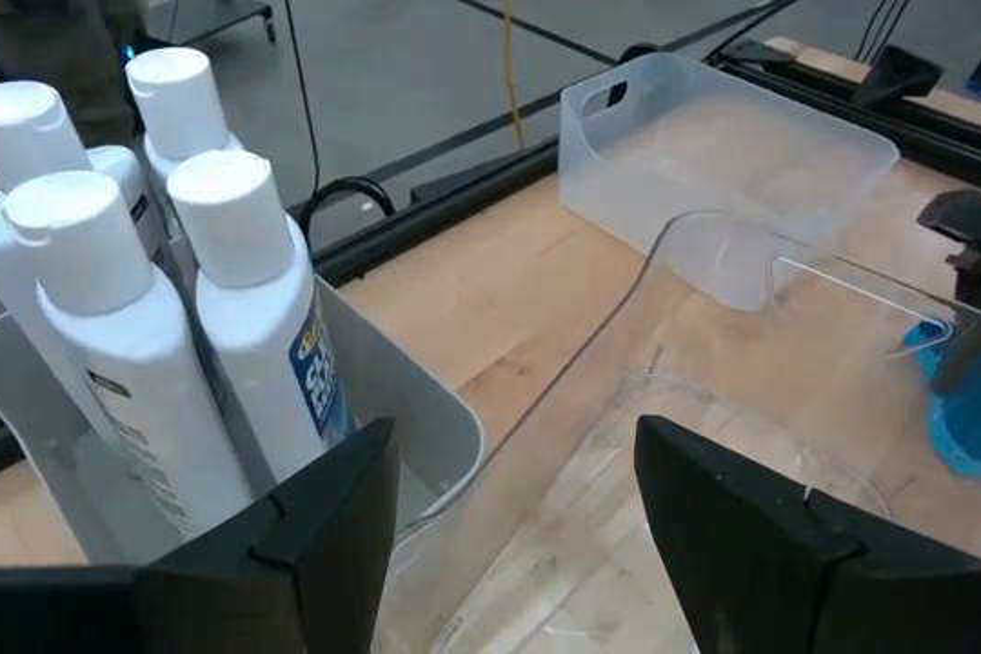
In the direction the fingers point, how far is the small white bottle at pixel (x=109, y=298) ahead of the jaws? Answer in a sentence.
Ignoring sideways offset, the small white bottle at pixel (x=109, y=298) is ahead of the fingertips along the approach axis by 5.1 cm.
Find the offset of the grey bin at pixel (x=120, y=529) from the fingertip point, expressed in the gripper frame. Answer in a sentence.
From the current fingertip position, the grey bin at pixel (x=120, y=529) is reached by moving 16.8 cm to the left, 12.3 cm down and 12.6 cm forward.
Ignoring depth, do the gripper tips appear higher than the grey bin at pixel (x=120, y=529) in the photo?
Yes.
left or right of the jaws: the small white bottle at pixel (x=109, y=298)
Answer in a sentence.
To reach the small white bottle at pixel (x=109, y=298), the hand has to go left.
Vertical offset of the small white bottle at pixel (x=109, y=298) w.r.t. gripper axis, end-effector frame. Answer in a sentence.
In the end effector frame, the vertical misalignment between the approach axis and the small white bottle at pixel (x=109, y=298) is 1.1 cm up.
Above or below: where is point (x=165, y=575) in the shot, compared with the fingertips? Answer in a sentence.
Point (x=165, y=575) appears below the fingertips in the shot.
